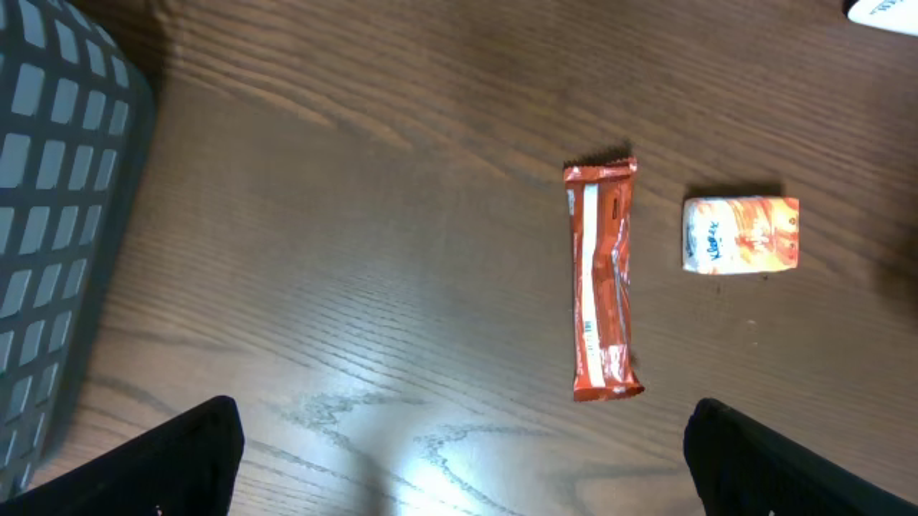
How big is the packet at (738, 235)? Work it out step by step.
Actual size ~ 7.8 cm
Endpoints: (684, 235), (798, 235)
Apparent size = 798 - 684 = 114 px
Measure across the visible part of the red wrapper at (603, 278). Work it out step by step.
Actual size ~ 17.8 cm
Endpoints: (600, 166), (607, 398)
Apparent size = sqrt((607 - 600)**2 + (398 - 166)**2) = 232 px
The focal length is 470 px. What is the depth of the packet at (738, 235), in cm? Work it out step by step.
Distance = focal length * actual size / apparent size = 470 * 7.8 / 114 = 32.2 cm
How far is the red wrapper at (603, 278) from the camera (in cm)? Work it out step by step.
Distance = focal length * actual size / apparent size = 470 * 17.8 / 232 = 36.1 cm
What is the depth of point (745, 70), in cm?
34.9
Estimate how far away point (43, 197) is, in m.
0.248
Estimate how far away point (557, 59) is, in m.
0.345
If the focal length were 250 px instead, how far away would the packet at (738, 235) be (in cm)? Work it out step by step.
Distance = focal length * actual size / apparent size = 250 * 7.8 / 114 = 17.1 cm
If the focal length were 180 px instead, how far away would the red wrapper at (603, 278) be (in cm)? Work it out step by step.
Distance = focal length * actual size / apparent size = 180 * 17.8 / 232 = 13.8 cm
